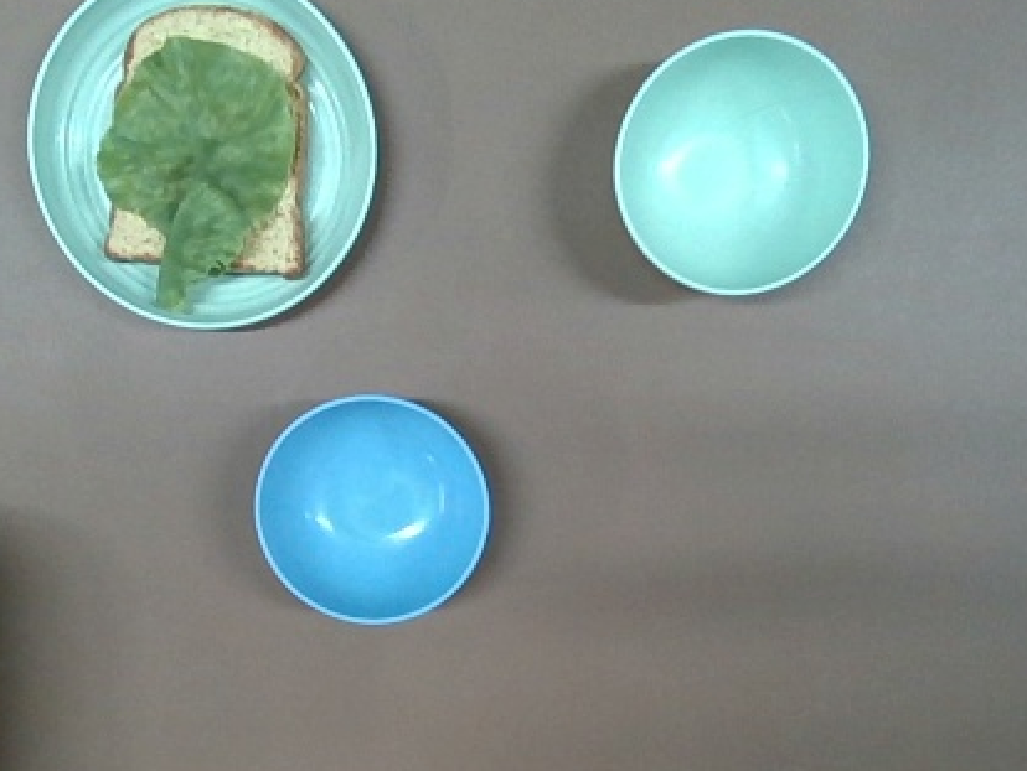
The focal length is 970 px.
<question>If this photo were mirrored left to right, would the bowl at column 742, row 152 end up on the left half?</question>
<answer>yes</answer>
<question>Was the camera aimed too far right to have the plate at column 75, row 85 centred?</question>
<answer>yes</answer>
